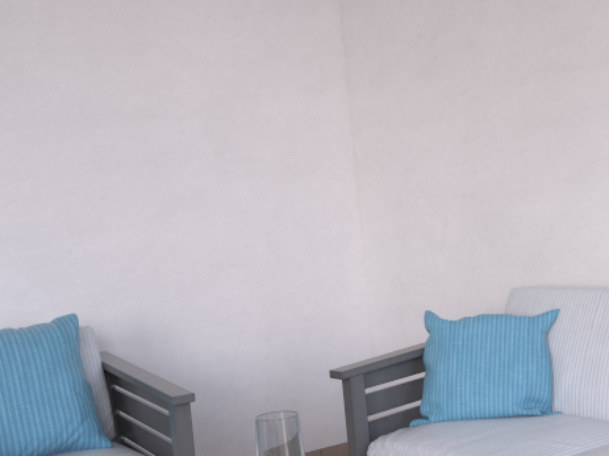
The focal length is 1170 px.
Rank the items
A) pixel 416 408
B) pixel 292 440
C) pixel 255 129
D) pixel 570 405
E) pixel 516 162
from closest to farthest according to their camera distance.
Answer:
pixel 292 440 < pixel 570 405 < pixel 416 408 < pixel 516 162 < pixel 255 129

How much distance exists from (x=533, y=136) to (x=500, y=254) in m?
0.46

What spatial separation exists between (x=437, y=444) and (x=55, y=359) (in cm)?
121

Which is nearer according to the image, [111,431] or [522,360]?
[522,360]

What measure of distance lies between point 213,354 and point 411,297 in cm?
79

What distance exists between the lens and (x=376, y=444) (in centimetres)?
345

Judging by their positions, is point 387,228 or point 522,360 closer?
point 522,360

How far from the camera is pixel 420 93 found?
4.38 metres

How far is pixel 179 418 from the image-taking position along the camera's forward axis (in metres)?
3.39

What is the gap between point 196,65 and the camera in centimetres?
442

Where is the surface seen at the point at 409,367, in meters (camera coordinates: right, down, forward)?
(0.33, 0.44, 3.65)

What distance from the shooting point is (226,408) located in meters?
4.47

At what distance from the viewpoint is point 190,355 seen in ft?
14.4

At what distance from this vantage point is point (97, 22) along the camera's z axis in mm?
4219

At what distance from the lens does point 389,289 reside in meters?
4.67

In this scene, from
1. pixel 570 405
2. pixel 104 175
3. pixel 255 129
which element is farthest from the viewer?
pixel 255 129

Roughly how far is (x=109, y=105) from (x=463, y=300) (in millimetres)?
1462

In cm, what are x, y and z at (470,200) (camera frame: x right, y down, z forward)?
(60, -10, 419)

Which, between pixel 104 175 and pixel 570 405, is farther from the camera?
pixel 104 175

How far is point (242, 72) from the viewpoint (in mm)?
4525

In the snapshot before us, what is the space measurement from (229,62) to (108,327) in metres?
1.10

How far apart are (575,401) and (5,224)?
1.98 meters

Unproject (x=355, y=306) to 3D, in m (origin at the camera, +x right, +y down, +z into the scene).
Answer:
(0.21, 0.32, 4.79)
